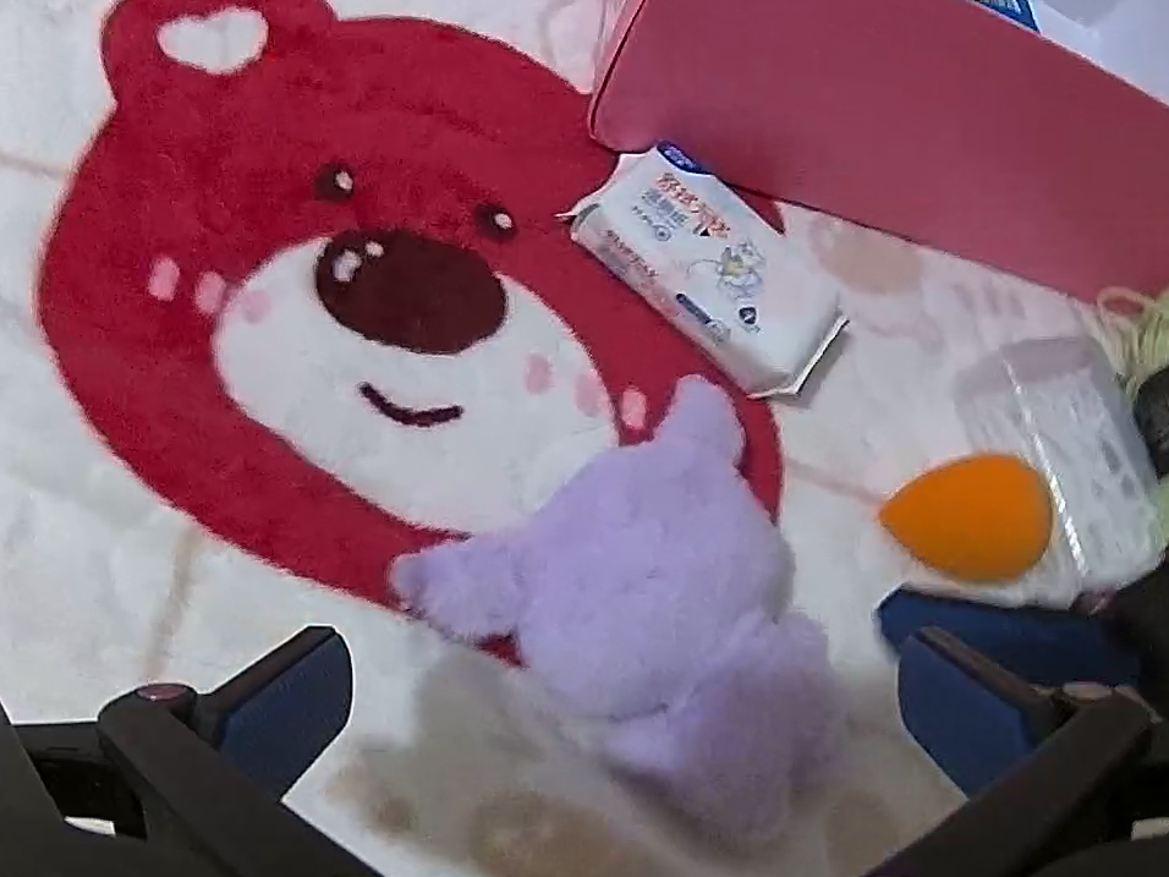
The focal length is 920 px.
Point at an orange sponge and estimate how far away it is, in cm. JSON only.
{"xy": [969, 513], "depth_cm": 25.4}
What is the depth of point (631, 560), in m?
0.20
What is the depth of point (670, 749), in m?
0.20
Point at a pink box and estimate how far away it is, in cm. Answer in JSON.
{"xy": [951, 121], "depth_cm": 26.1}
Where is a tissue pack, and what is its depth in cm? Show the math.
Location: (717, 270)
Edges: (612, 176), (819, 361)
Apparent size = sqrt((819 - 612)^2 + (361 - 176)^2) = 278 px
True size ≈ 8.4 cm
Distance from the camera = focal length * true size / apparent size = 920 * 8.4 / 278 = 27.8 cm
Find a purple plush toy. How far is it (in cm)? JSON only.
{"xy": [670, 625], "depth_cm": 20.0}
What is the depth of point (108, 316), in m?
0.22
